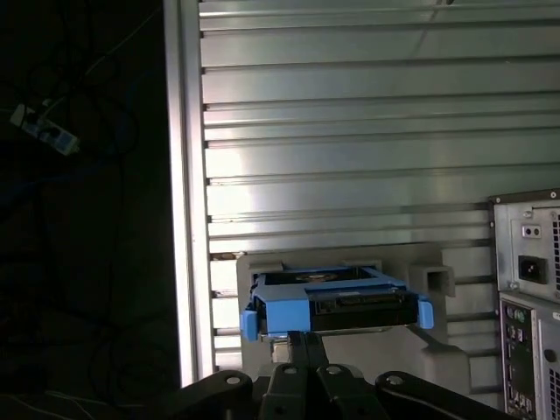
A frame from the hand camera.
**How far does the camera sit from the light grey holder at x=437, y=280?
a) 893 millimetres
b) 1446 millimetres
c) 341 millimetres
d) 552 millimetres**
c

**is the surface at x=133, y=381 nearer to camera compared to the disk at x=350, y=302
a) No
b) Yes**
a

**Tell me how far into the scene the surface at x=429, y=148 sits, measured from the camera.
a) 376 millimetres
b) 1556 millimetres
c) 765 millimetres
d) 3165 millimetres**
a

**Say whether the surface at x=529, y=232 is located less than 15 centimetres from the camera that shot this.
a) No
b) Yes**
a

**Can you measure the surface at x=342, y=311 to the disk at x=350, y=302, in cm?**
0.8 centimetres.

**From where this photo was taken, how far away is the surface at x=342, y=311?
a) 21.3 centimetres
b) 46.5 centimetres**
a

